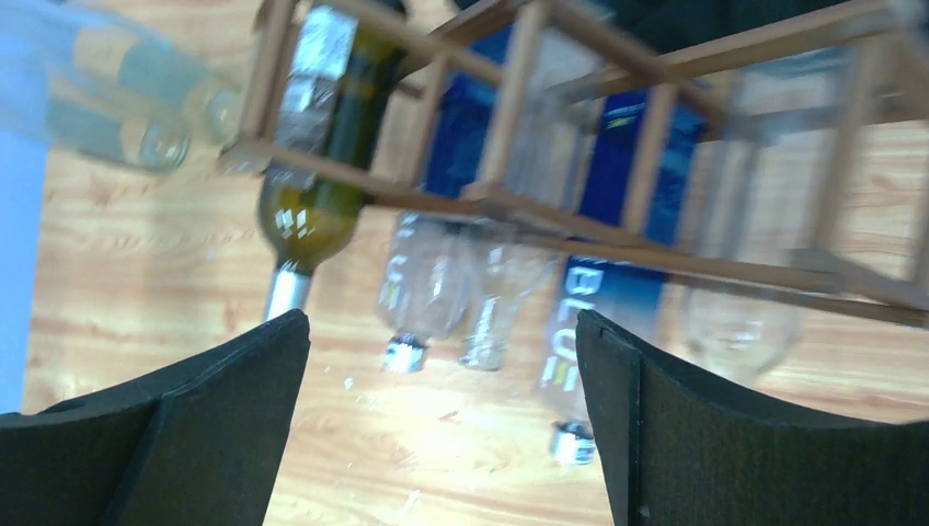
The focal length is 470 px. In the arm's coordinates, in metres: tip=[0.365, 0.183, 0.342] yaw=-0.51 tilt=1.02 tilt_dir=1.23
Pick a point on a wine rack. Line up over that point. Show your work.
Wine rack: pixel (824, 284)
Going straight down, the gripper lands at: (543, 321)
Gap right in the picture: about 0.144 m
Gap up in the picture: about 0.015 m
Picture right, in the arm's axes = (cos(yaw), sin(yaw)) = (cos(-0.51), sin(-0.51)) = (0.873, -0.488)
Picture up, in the arm's axes = (-sin(yaw), cos(yaw)) = (0.488, 0.873)
Move = gap right * picture right + gap up * picture up = 0.144 * (0.873, -0.488) + 0.015 * (0.488, 0.873) = (0.133, -0.057) m
Target = tip + move = (0.365, 0.183) + (0.133, -0.057) = (0.498, 0.126) m
Distance to move = sqrt(0.133^2 + (-0.057)^2) = 0.145 m
Lined up already (within 0.02 m)? 0.145 >= 0.02, so no
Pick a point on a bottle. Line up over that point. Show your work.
Bottle: pixel (346, 59)
Going straight down, the gripper lands at: (543, 321)
Gap right in the picture: about -0.110 m
Gap up in the picture: about 0.179 m
Picture right, in the arm's axes = (cos(yaw), sin(yaw)) = (cos(-0.51), sin(-0.51)) = (0.873, -0.488)
Picture up, in the arm's axes = (-sin(yaw), cos(yaw)) = (0.488, 0.873)
Move = gap right * picture right + gap up * picture up = -0.110 * (0.873, -0.488) + 0.179 * (0.488, 0.873) = (-0.009, 0.210) m
Target = tip + move = (0.365, 0.183) + (-0.009, 0.210) = (0.356, 0.393) m
Distance to move = sqrt((-0.009)^2 + 0.210^2) = 0.210 m
Lined up already (within 0.02 m)? 0.210 >= 0.02, so no
